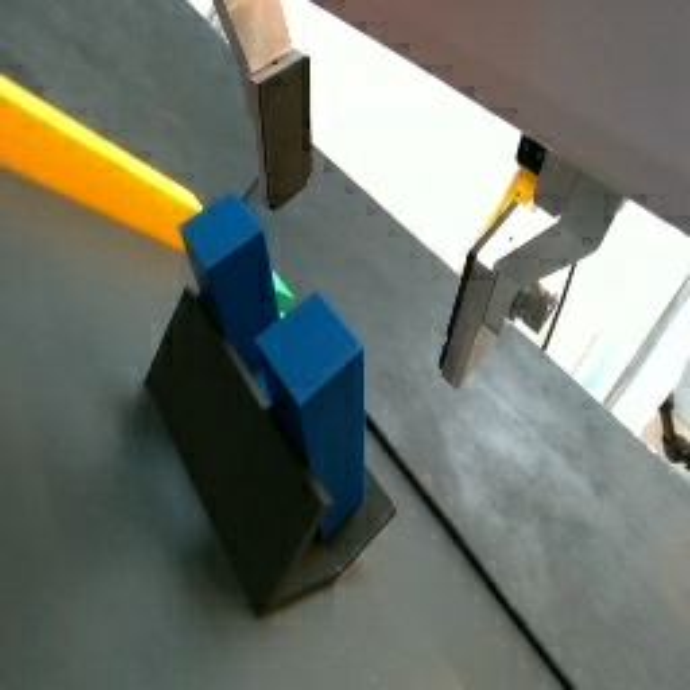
- proximity winner the spot at [295, 311] vs the spot at [157, 462]: The spot at [295, 311].
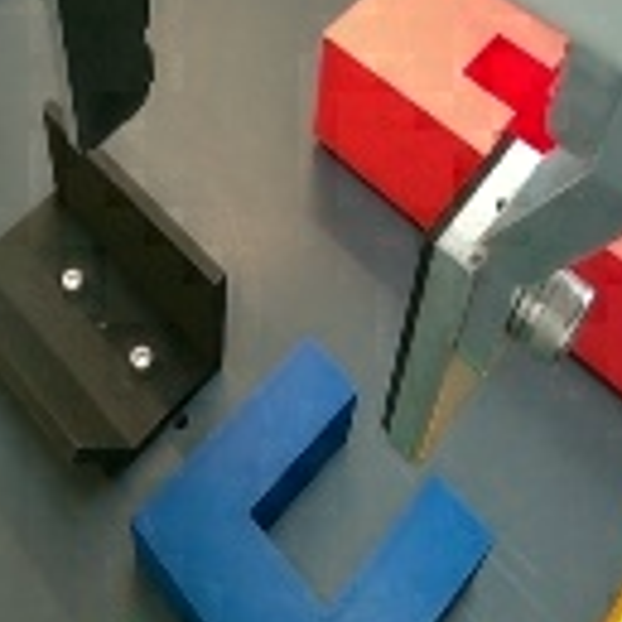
- proximity winner the black fixture located at [79, 306] vs the spot at [547, 257]: The spot at [547, 257].
